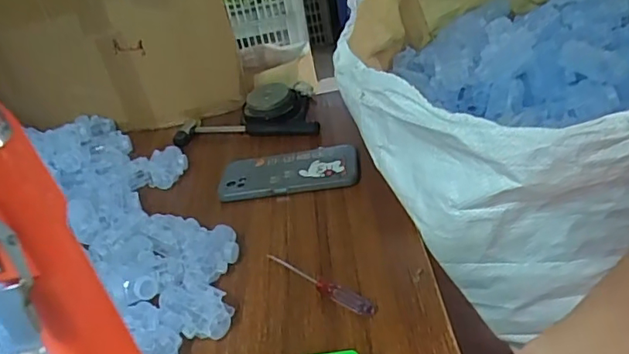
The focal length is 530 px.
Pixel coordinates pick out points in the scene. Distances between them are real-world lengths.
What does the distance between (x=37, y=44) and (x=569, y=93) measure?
0.67 meters

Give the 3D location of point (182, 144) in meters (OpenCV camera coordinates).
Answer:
(-0.184, -0.045, 0.727)

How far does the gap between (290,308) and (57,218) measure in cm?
27.0

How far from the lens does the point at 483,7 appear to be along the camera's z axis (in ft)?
2.55

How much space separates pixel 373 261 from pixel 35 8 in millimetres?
555

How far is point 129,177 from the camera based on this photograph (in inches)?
25.77

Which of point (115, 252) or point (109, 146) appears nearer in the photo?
point (115, 252)

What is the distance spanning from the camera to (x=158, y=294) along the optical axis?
0.47 m

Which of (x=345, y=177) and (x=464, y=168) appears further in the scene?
(x=345, y=177)

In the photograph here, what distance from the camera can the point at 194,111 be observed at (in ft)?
2.60

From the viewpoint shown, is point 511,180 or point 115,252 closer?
point 511,180

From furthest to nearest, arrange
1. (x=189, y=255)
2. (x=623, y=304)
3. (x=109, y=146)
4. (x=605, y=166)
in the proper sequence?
(x=109, y=146) > (x=189, y=255) > (x=605, y=166) > (x=623, y=304)

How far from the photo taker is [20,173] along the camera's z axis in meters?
0.20

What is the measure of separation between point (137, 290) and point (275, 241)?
0.15 m

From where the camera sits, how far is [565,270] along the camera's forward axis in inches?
18.85

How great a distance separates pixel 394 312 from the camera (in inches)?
17.04

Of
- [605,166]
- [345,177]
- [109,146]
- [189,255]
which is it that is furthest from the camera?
[109,146]

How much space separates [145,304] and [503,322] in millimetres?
340

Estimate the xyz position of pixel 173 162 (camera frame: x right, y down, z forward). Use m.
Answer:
(-0.179, -0.019, 0.667)

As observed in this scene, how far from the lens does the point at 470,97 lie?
64.4 cm

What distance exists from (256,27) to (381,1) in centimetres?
132.5

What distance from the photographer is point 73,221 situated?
563 mm

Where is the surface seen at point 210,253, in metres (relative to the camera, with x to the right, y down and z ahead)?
(-0.098, 0.072, 0.495)
